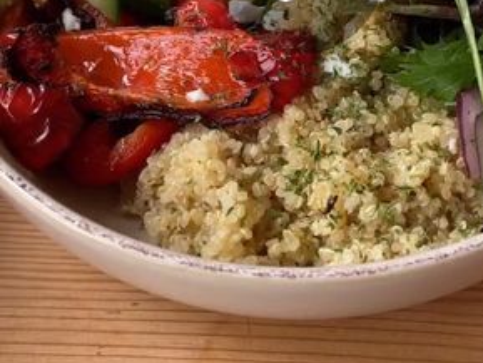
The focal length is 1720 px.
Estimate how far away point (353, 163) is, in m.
0.510
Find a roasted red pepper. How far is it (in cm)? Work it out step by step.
Position in the image: (171, 67)
Endpoints: (17, 61), (311, 71)
Size in pixels = √((311 - 17)² + (71 - 61)²) = 294 px
Real size ≈ 9.1 cm
Distance = focal length · real size / size in pixels = 1720 · 9.1 / 294 = 53.2 cm
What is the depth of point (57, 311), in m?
0.522
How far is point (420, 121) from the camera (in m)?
0.529
